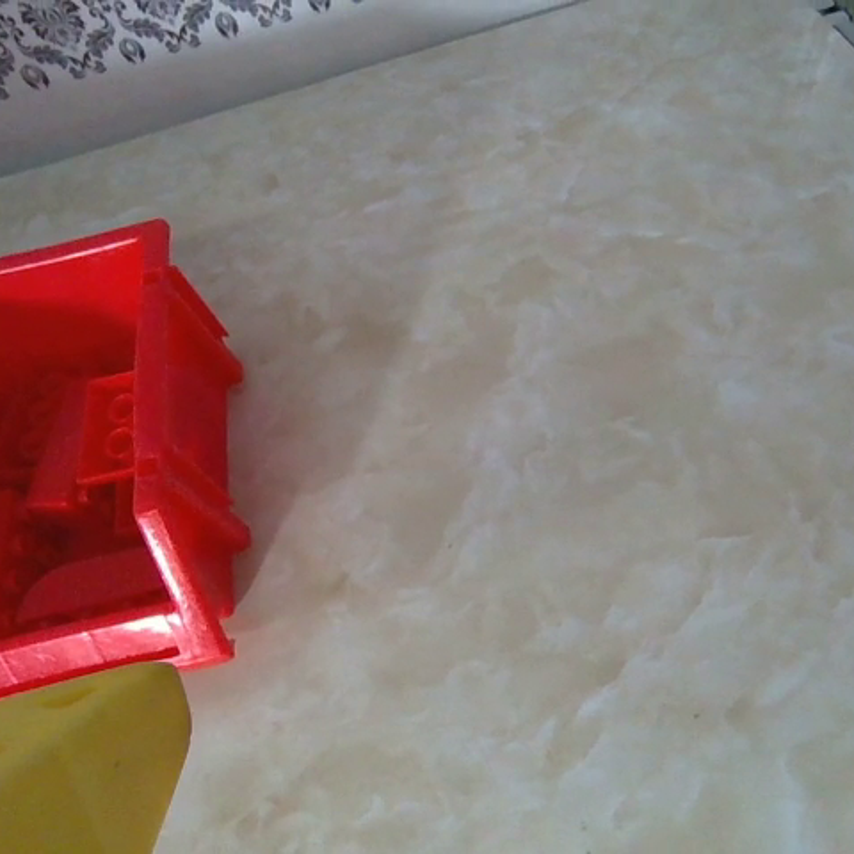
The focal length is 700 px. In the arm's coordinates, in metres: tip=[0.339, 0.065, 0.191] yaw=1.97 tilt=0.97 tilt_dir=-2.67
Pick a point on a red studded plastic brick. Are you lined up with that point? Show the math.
Red studded plastic brick: pixel (104, 534)
Spot straight below the gripper: (587, 782)
Error right in the image ≈ -0.205 m
Error up in the image ≈ 0.098 m
Image right, in the arm's axes = (cos(yaw), sin(yaw)) = (cos(1.97), sin(1.97)) = (-0.389, 0.921)
Image up, in the arm's axes = (-sin(yaw), cos(yaw)) = (-0.921, -0.389)
Move = error right · image right + error up · image up = -0.205 · (-0.389, 0.921) + 0.098 · (-0.921, -0.389) = (-0.011, -0.227) m
Goal = tip + move = (0.339, 0.065) + (-0.011, -0.227) = (0.328, -0.162) m
Length of the move = √((-0.011)² + (-0.227)²) = 0.227 m
Lined up (within 0.02 m)? 0.227 ≥ 0.02, so no
